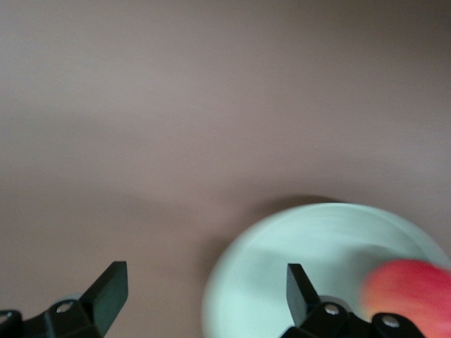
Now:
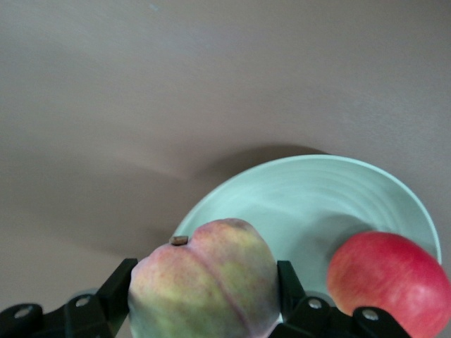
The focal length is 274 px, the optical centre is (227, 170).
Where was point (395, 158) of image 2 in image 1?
[406, 200]
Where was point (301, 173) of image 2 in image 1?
[325, 219]
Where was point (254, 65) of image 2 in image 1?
[277, 139]
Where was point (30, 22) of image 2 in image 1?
[122, 128]
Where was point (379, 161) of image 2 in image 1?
[392, 203]
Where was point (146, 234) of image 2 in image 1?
[205, 276]
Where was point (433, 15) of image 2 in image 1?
[414, 88]
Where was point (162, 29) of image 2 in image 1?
[209, 122]
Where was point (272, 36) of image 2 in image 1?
[289, 118]
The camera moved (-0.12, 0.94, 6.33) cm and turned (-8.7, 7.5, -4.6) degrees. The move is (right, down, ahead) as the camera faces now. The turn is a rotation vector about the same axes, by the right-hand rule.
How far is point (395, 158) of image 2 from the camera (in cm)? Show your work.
Same point in image 1: (406, 200)
Lens distortion: small
Corrected for the turn = (406, 200) rotated by (8.7, -7.5, 4.6) degrees = (356, 169)
Disparity in x = 356 - 395 = -39 px
Pixels from centre = 356 - 227 = 129 px
Depth = (focal length * move right - pixels from centre * move ahead) / disparity = (274 * (-0.12) - 129 * 6.33) / (-39) = (-32.88 - 816.57) / (-39) = -849.45 / (-39) = 21.8 cm
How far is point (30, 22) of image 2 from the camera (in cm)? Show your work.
Same point in image 1: (122, 128)
Lens distortion: small
Corrected for the turn = (122, 128) rotated by (8.7, -7.5, 4.6) degrees = (79, 69)
Disparity in x = 79 - 30 = 49 px
Pixels from centre = 79 - 227 = -148 px
Depth = (focal length * move right - pixels from centre * move ahead) / disparity = (274 * (-0.12) - (-148) * 6.33) / 49 = (-32.88 - (-936.84)) / 49 = 903.96 / 49 = 18.4 cm
